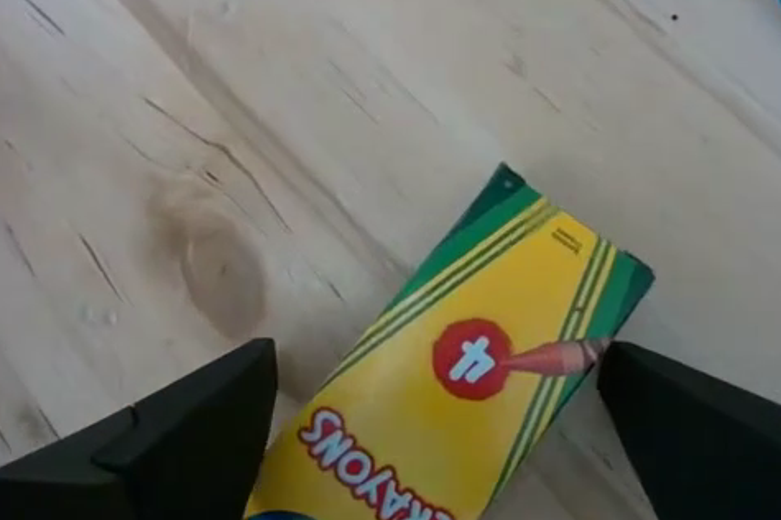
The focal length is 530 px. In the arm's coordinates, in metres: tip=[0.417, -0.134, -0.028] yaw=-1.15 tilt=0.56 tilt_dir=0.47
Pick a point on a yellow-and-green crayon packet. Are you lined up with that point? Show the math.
Yellow-and-green crayon packet: at (398, 453)
Where the gripper would land: (445, 375)
Gap right in the image ≈ -0.009 m
Gap up in the image ≈ -0.013 m
Image right, in the arm's axes = (cos(yaw), sin(yaw)) = (cos(-1.15), sin(-1.15)) = (0.408, -0.913)
Image up, in the arm's axes = (-sin(yaw), cos(yaw)) = (0.913, 0.408)
Move = gap right · image right + gap up · image up = -0.009 · (0.408, -0.913) + (-0.013) · (0.913, 0.408) = (-0.016, 0.003) m
Goal = tip + move = (0.417, -0.134) + (-0.016, 0.003) = (0.401, -0.131) m
Length of the move = √((-0.016)² + 0.003²) = 0.016 m
Lined up (within 0.02 m)? 0.016 < 0.02, so yes
